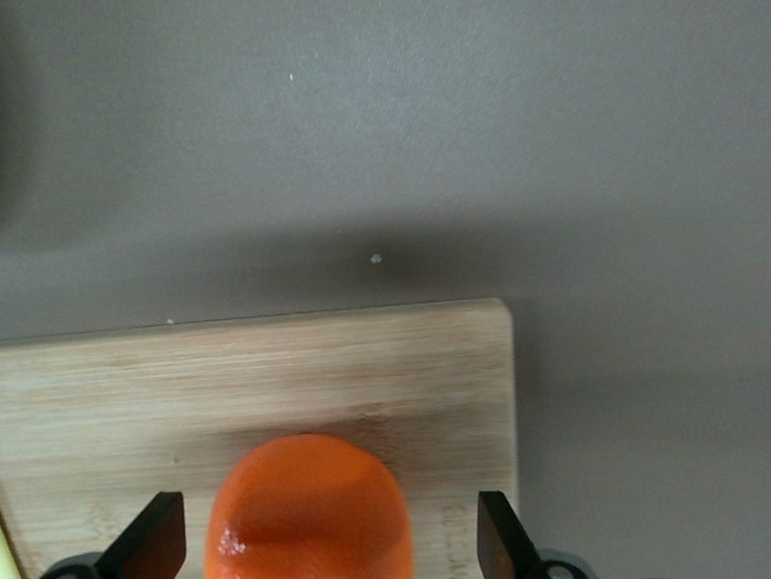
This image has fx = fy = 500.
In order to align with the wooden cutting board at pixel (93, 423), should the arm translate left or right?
My answer: left.
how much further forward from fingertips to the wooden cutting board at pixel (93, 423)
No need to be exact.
About 4 cm.
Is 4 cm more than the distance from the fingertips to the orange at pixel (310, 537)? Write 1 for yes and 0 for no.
1
